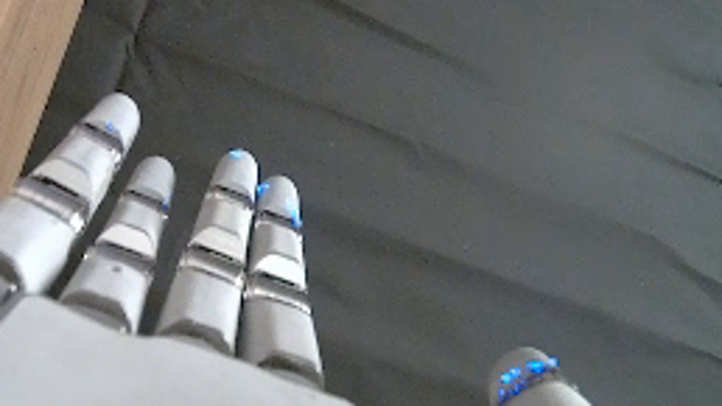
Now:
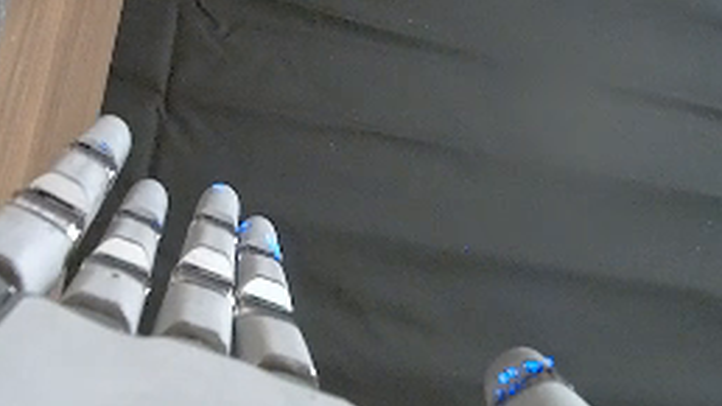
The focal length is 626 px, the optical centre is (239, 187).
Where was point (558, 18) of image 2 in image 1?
[527, 32]
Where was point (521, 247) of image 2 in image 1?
[449, 243]
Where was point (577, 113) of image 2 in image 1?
[526, 127]
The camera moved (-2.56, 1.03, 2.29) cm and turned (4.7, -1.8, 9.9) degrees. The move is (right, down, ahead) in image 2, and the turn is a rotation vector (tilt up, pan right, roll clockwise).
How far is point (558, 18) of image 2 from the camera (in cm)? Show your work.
Same point in image 1: (527, 32)
Lens distortion: small, but non-square pixels can throw off triangulation
Depth ≈ 61.1 cm
